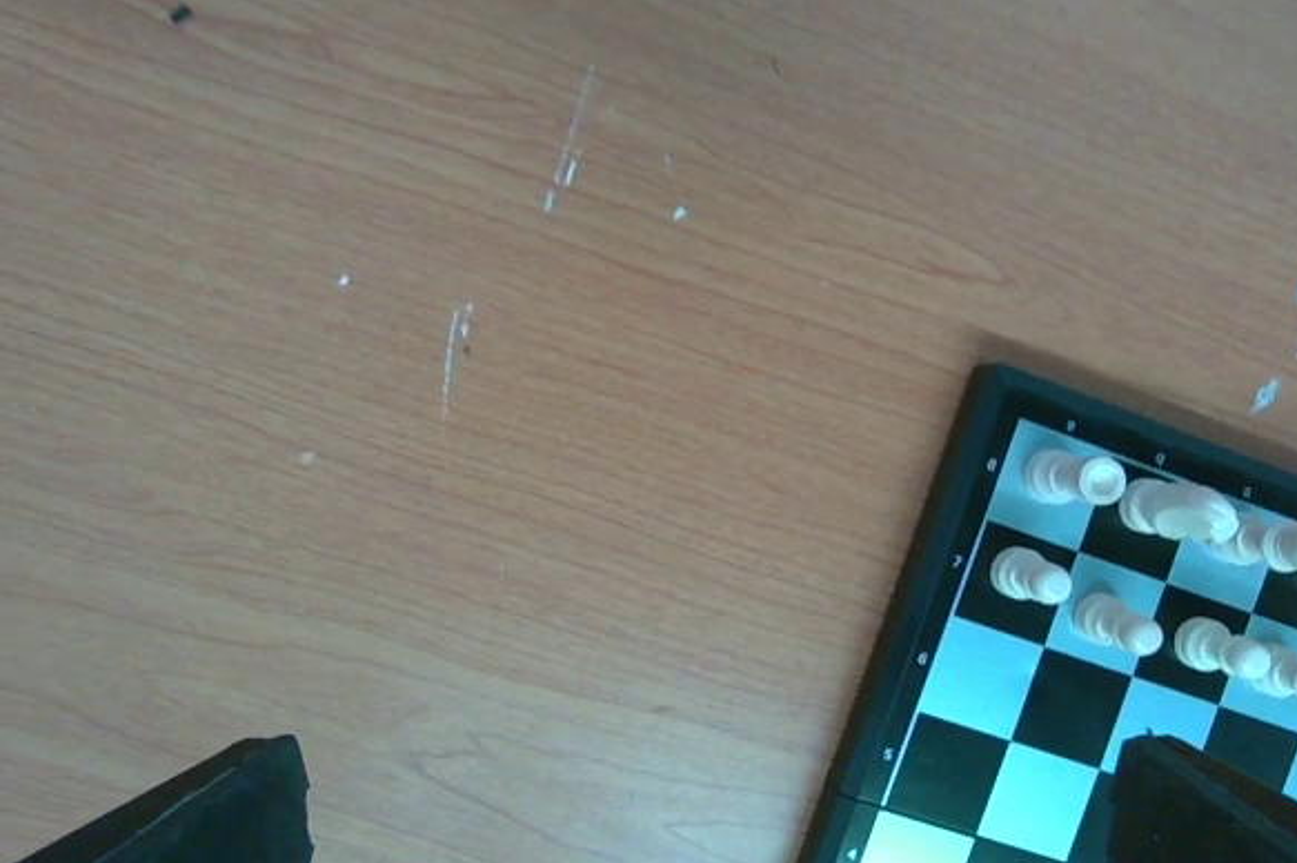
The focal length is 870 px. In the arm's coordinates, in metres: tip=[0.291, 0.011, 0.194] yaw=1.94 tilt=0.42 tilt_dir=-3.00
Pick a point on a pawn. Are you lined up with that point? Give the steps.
Pawn: pixel (1020, 572)
Spot straight below the gripper: (653, 572)
Offset right in the picture: about 0.107 m
Offset up in the picture: about 0.003 m
Picture right, in the arm's axes = (cos(yaw), sin(yaw)) = (cos(1.94), sin(1.94)) = (-0.361, 0.933)
Picture up, in the arm's axes = (-sin(yaw), cos(yaw)) = (-0.933, -0.361)
Move = offset right * picture right + offset up * picture up = 0.107 * (-0.361, 0.933) + 0.003 * (-0.933, -0.361) = (-0.041, 0.099) m
Goal = tip + move = (0.291, 0.011) + (-0.041, 0.099) = (0.250, 0.110) m
Distance to move = sqrt((-0.041)^2 + 0.099^2) = 0.107 m
Lined up (within 0.02 m)? 0.107 >= 0.02, so no
